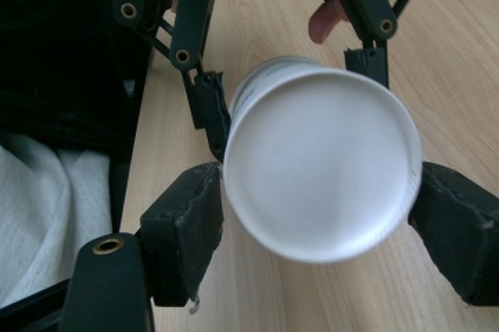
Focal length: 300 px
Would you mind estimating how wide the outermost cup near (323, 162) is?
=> 2.0 in
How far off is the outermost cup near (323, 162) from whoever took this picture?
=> 3.0 in
